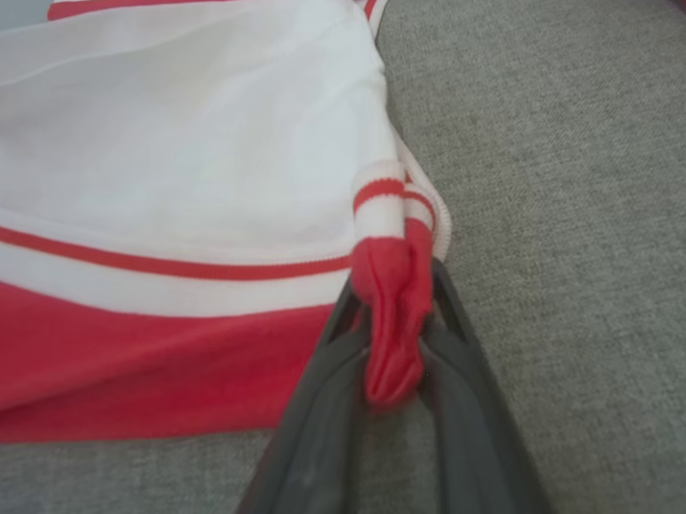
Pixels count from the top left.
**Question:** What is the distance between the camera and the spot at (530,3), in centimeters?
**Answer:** 15

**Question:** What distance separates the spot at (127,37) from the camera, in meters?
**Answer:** 0.17

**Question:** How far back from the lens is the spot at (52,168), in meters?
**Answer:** 0.15

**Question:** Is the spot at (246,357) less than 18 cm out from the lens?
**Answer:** yes

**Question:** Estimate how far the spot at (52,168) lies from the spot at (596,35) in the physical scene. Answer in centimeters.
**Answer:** 17

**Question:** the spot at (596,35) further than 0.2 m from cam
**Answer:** no

